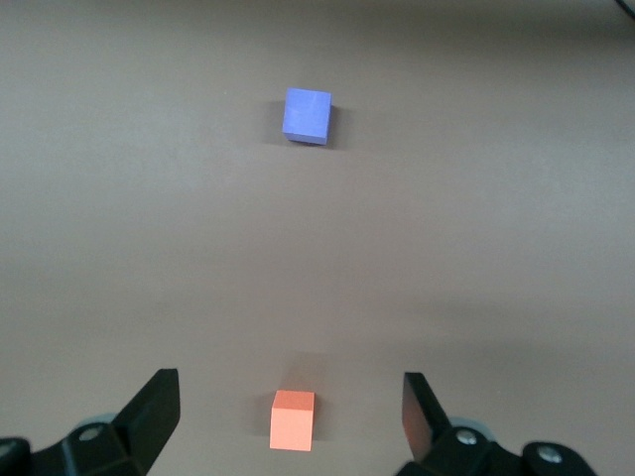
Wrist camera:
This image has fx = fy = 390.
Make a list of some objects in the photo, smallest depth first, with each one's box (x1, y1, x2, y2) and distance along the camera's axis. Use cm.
1. blue cube: [283, 88, 331, 145], 51.6 cm
2. orange cube: [270, 390, 315, 451], 55.7 cm

